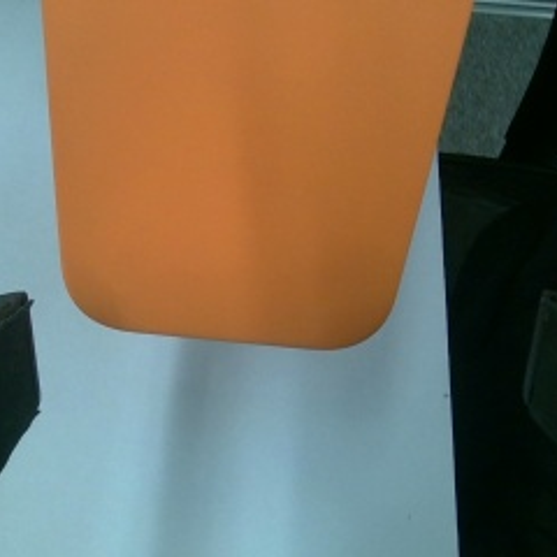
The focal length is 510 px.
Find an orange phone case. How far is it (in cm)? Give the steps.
Position in the image: (247, 110)
Edge pixels: (56, 174), (425, 174)
Span in the image = 425 - 56 = 369 px
True span ≈ 6.3 cm
Distance from the camera = focal length × true span / span in the image = 510 × 6.3 / 369 = 8.7 cm
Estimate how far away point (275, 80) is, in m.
0.079
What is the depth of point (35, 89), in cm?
22.9
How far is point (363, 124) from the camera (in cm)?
8.2
